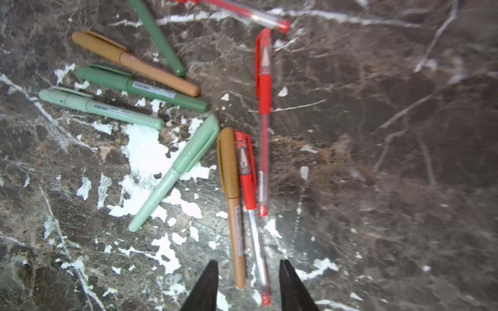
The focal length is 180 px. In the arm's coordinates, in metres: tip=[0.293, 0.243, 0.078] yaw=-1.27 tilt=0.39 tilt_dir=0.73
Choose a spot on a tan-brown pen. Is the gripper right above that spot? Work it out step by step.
Tan-brown pen: at (227, 157)
Where the gripper would land: (257, 207)
Offset right in the picture ≈ -0.027 m
Offset up in the picture ≈ 0.042 m
Picture right, in the arm's axes = (cos(yaw), sin(yaw)) = (cos(-1.27), sin(-1.27)) = (0.296, -0.955)
Picture up, in the arm's axes = (-sin(yaw), cos(yaw)) = (0.955, 0.296)
Move = offset right × picture right + offset up × picture up = -0.027 × (0.296, -0.955) + 0.042 × (0.955, 0.296) = (0.032, 0.038) m
Target = tip + move = (0.293, 0.243) + (0.032, 0.038) = (0.325, 0.281) m
Length of the move = √(0.032² + 0.038²) = 0.050 m
Lined up (within 0.02 m)? 0.050 ≥ 0.02, so no
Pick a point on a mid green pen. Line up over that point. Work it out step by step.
Mid green pen: at (199, 144)
Where the gripper would land: (257, 207)
Offset right in the picture ≈ -0.053 m
Offset up in the picture ≈ 0.052 m
Picture right, in the arm's axes = (cos(yaw), sin(yaw)) = (cos(-1.27), sin(-1.27)) = (0.296, -0.955)
Picture up, in the arm's axes = (-sin(yaw), cos(yaw)) = (0.955, 0.296)
Move = offset right × picture right + offset up × picture up = -0.053 × (0.296, -0.955) + 0.052 × (0.955, 0.296) = (0.034, 0.066) m
Target = tip + move = (0.293, 0.243) + (0.034, 0.066) = (0.327, 0.309) m
Length of the move = √(0.034² + 0.066²) = 0.074 m
Lined up before moving (within 0.02 m)? 0.074 ≥ 0.02, so no
